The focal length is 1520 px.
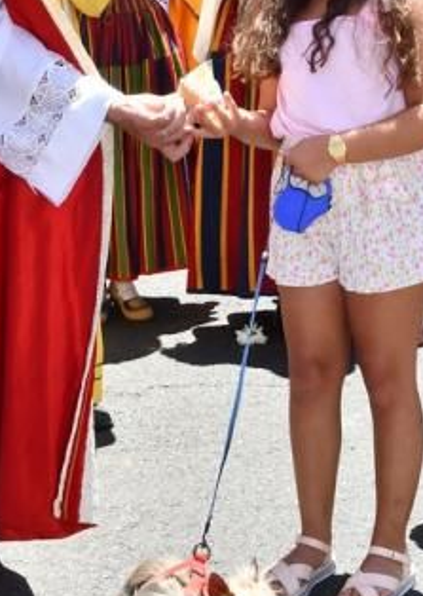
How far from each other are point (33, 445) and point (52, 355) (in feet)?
0.70

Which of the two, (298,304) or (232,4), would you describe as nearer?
(298,304)

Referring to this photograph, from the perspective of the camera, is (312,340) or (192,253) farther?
(192,253)

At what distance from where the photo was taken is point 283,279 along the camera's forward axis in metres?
3.59

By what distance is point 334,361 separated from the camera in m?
3.62

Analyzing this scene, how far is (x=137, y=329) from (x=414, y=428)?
9.42 ft

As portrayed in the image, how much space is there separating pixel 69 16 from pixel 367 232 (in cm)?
95

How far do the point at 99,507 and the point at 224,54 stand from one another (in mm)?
2100

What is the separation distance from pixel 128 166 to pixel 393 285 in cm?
298

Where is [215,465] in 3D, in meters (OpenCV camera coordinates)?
(0.01, 0.51, 4.64)

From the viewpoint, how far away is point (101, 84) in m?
3.47

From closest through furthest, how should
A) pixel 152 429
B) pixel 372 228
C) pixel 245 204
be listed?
pixel 372 228
pixel 152 429
pixel 245 204

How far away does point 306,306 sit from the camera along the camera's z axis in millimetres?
3593

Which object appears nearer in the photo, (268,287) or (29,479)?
(29,479)

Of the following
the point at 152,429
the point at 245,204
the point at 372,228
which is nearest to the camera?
the point at 372,228

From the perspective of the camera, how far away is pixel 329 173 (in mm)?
3430

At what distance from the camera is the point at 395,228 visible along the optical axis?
349 cm

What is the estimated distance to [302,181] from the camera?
349cm

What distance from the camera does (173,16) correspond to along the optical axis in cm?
649

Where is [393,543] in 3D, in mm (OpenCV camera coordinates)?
(437, 588, 3656)

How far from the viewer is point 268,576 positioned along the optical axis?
3.68 metres

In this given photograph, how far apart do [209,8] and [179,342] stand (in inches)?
52.6

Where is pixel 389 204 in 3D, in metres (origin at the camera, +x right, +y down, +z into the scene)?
(0.41, -0.22, 3.50)
